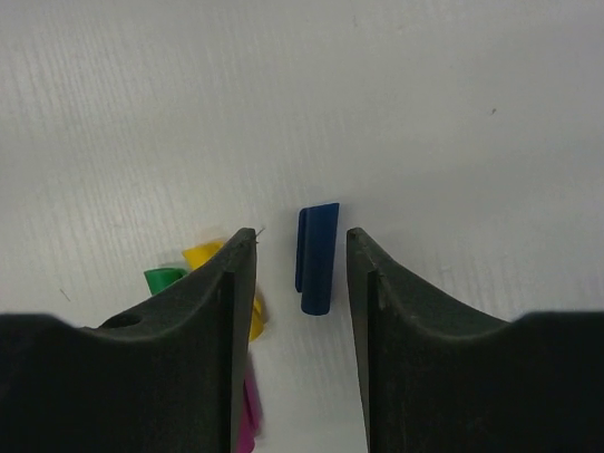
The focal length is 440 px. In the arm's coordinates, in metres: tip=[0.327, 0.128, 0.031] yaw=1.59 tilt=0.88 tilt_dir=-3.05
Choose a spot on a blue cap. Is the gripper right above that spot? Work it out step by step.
Blue cap: pixel (317, 258)
Going straight down, the gripper lands at: (303, 234)
Offset right in the image ≈ 0.005 m
Offset up in the image ≈ -0.009 m
Image right, in the arm's axes = (cos(yaw), sin(yaw)) = (cos(1.59), sin(1.59)) = (-0.019, 1.000)
Image up, in the arm's axes = (-sin(yaw), cos(yaw)) = (-1.000, -0.019)
Move = offset right × image right + offset up × image up = 0.005 × (-0.019, 1.000) + (-0.009) × (-1.000, -0.019) = (0.009, 0.005) m
Target = tip + move = (0.327, 0.128) + (0.009, 0.005) = (0.336, 0.133) m
Distance to move = √(0.009² + 0.005²) = 0.010 m
Lined up (within 0.02 m)? 0.010 < 0.02, so yes
